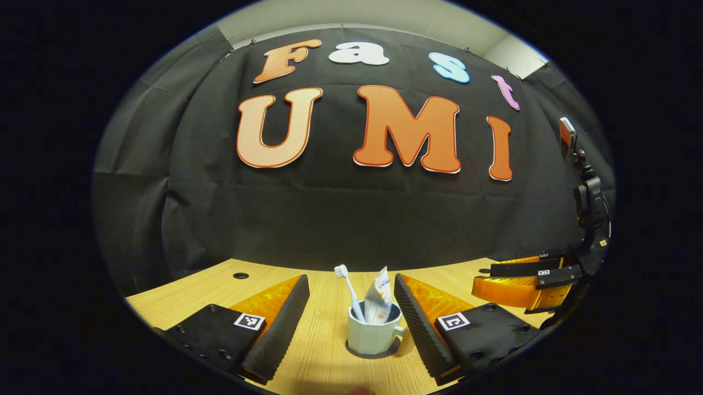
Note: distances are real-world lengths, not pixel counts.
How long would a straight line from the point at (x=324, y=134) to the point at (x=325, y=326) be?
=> 597 mm
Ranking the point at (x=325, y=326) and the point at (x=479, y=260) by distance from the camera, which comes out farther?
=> the point at (x=479, y=260)
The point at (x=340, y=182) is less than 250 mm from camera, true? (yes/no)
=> no
